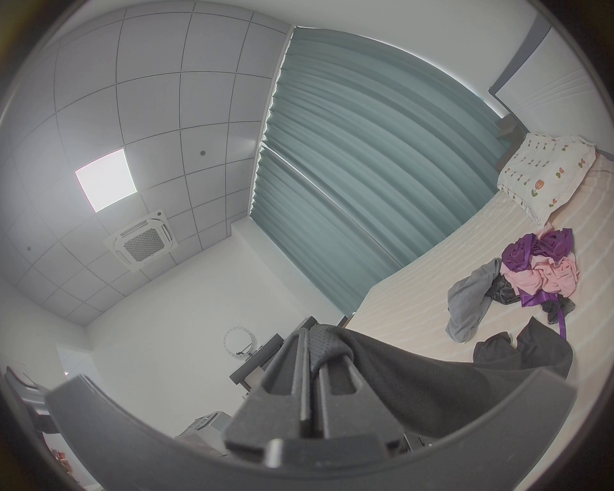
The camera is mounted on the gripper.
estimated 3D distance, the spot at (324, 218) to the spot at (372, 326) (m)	1.51
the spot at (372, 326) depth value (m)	1.02
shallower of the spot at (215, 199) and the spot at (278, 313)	spot at (215, 199)
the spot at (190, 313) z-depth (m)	2.43
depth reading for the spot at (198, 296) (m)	2.62
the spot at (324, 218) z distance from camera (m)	2.20
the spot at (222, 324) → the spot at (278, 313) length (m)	1.03
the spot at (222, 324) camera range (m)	2.53
